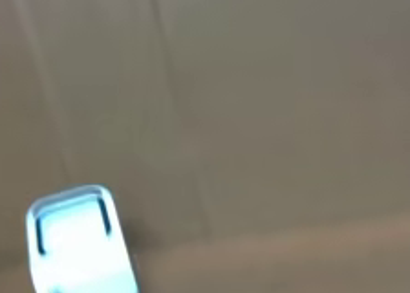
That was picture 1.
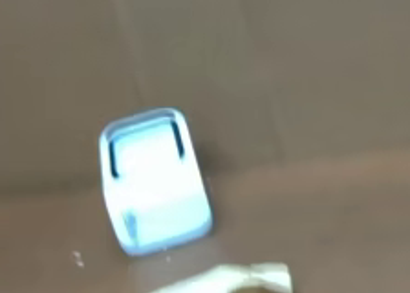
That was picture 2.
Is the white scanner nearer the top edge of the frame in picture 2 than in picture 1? yes
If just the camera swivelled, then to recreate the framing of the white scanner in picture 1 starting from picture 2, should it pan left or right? right
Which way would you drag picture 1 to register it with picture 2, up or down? up
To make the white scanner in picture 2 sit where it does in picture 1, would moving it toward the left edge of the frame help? yes
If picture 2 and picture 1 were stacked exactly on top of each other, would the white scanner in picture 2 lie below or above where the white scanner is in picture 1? above
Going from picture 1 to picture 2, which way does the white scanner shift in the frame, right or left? right
